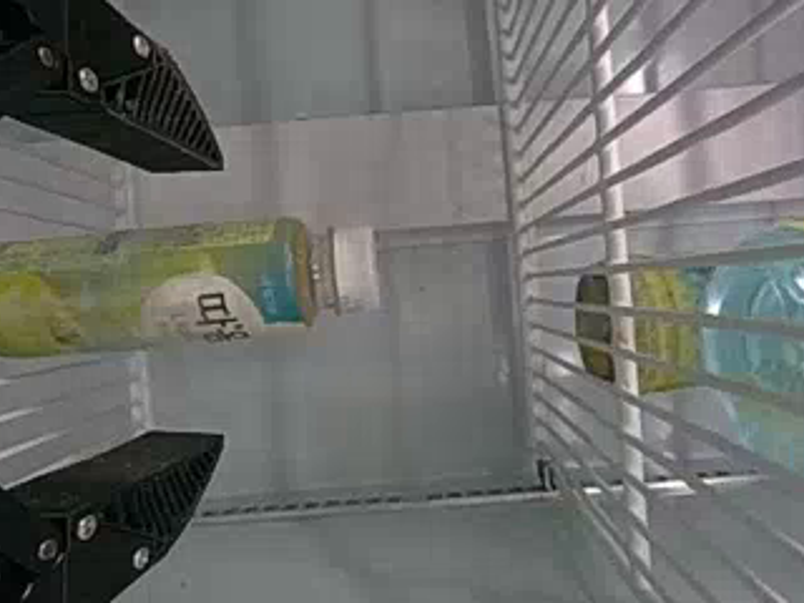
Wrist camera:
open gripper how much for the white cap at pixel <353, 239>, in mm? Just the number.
19
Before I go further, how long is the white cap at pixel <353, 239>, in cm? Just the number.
3.7
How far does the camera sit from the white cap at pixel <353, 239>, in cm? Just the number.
24.6
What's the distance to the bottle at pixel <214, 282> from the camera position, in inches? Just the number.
9.1
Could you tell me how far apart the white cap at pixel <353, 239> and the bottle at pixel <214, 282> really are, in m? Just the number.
0.062
